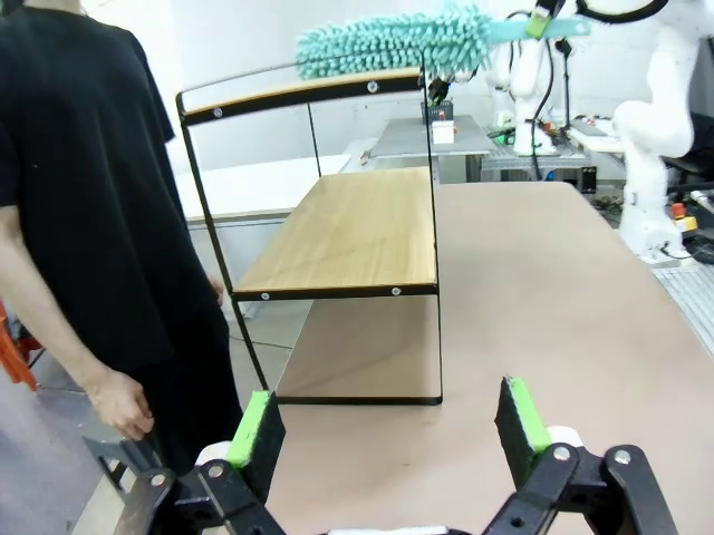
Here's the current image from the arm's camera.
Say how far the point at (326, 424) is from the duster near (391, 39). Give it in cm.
Close to 49 centimetres.
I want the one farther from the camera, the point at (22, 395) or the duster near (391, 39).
The point at (22, 395) is further.
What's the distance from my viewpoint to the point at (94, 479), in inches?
49 inches or so.
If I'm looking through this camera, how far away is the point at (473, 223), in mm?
That's 847 millimetres.
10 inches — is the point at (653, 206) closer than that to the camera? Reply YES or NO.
NO
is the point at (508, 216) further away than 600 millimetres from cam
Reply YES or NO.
YES
